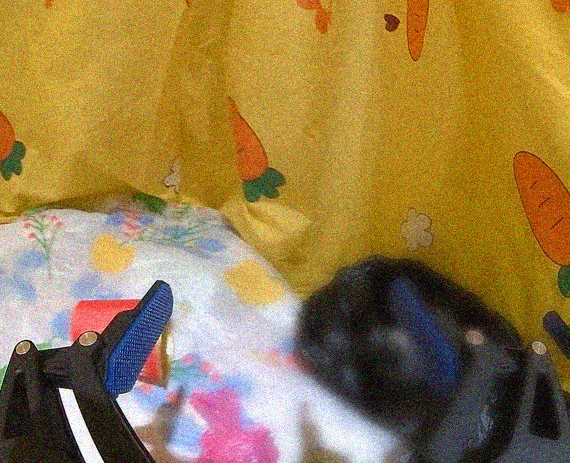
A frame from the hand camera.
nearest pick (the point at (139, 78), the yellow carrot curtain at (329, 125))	the point at (139, 78)
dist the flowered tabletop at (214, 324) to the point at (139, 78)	287 millimetres
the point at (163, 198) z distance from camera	391 millimetres
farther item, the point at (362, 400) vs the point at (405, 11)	the point at (405, 11)
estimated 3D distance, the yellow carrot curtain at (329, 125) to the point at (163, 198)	273 millimetres
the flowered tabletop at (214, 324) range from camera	265 millimetres
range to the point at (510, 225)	249 millimetres
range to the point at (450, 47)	219 millimetres
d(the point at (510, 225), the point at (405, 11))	333 millimetres
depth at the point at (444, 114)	267 millimetres
